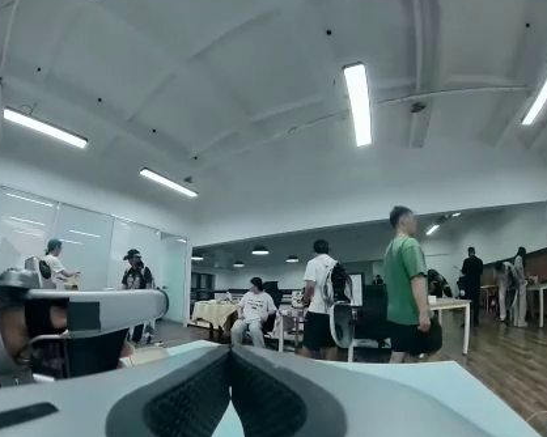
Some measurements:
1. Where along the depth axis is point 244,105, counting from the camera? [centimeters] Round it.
Point 244,105 sits about 288 cm away.
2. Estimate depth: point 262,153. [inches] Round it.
155 in or so.
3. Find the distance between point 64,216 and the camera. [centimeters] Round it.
About 219 cm.
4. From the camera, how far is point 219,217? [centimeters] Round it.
Roughly 473 cm from the viewpoint.
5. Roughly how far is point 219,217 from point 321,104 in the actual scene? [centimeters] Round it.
approx 325 cm
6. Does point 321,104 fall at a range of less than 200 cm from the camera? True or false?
False.
